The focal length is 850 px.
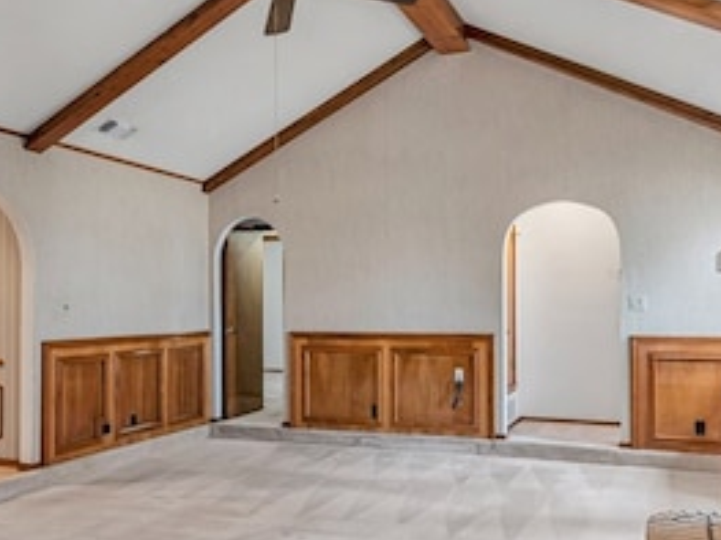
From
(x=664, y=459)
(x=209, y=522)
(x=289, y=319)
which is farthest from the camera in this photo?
(x=289, y=319)

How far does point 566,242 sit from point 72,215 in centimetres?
473

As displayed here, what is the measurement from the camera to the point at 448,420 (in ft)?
24.5

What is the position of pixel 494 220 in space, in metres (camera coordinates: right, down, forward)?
(1.15, -0.42, 7.37)

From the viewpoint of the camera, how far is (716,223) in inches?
263

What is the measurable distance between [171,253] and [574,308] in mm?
3968

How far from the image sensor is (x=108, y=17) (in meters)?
5.24

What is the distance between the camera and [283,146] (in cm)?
812

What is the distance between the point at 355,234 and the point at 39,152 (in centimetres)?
288

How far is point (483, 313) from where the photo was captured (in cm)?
741

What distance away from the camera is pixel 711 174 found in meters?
6.69

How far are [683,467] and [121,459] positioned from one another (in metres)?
4.44

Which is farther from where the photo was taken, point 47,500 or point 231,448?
point 231,448

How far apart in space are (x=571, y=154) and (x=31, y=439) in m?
4.81

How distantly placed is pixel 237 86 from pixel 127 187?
4.38 ft

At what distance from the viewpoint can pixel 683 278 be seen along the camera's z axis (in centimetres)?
677

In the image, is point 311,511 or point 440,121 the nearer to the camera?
point 311,511

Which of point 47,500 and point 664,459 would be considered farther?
point 664,459

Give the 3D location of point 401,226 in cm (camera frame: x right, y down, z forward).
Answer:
(36, -39, 768)

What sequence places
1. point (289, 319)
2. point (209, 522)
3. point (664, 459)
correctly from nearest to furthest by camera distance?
point (209, 522), point (664, 459), point (289, 319)

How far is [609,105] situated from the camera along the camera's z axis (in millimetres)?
6968

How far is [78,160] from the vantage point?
21.8 ft

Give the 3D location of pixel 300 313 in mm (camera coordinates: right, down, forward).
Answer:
(-580, 418, 8015)
